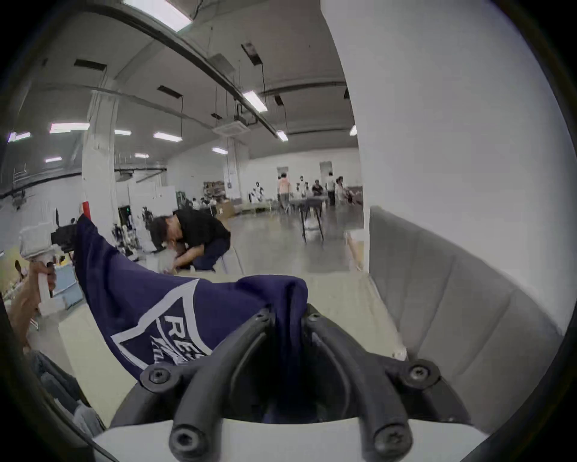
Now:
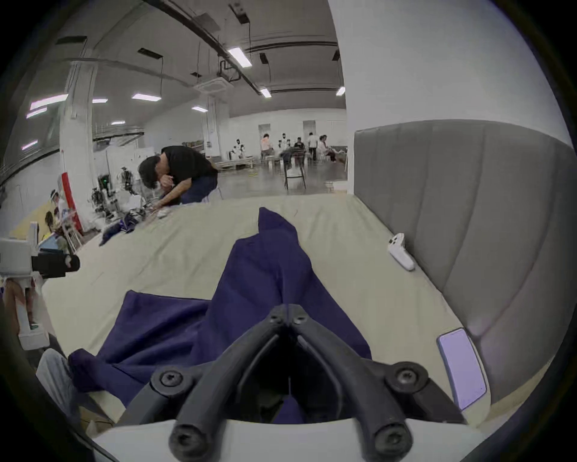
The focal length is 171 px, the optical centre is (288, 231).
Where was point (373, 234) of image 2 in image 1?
[380, 338]
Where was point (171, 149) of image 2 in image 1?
[183, 213]
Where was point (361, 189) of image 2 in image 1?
[376, 275]
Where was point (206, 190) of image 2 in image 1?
[220, 253]
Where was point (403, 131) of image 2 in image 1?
[422, 242]
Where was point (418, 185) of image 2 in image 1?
[427, 310]
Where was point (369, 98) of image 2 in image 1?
[386, 168]
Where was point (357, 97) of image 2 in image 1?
[372, 160]
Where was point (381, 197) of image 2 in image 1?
[394, 295]
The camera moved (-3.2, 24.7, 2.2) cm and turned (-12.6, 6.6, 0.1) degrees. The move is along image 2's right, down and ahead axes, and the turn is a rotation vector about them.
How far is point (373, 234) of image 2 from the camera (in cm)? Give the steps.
In image 1: (380, 338)
Lens distortion: too large to triangulate
Estimated depth ≈ 54.3 cm
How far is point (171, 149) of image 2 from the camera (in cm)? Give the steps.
In image 1: (183, 213)
Lens distortion: too large to triangulate
Estimated depth ≈ 109.1 cm
